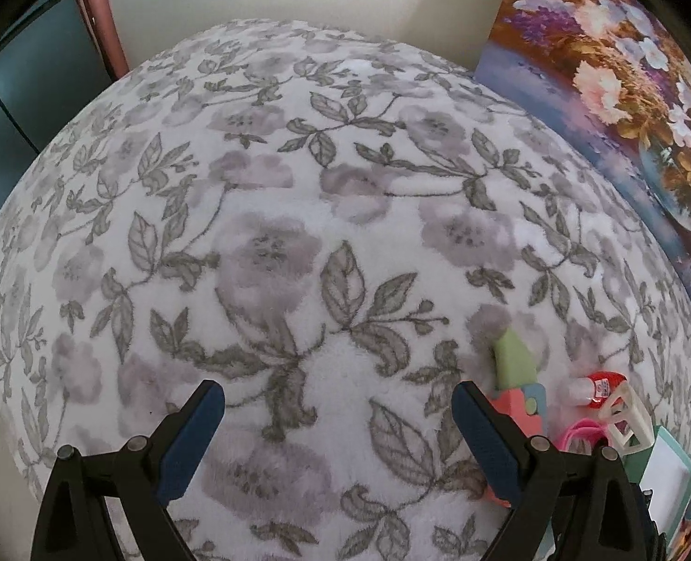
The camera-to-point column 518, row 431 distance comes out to 7.0 cm.
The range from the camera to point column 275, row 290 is 15.8 cm.
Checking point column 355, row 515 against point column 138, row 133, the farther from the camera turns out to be point column 138, row 133.
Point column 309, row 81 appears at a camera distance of 24.6 cm.
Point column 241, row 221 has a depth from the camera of 17.3 cm.
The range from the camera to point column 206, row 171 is 19.1 cm.
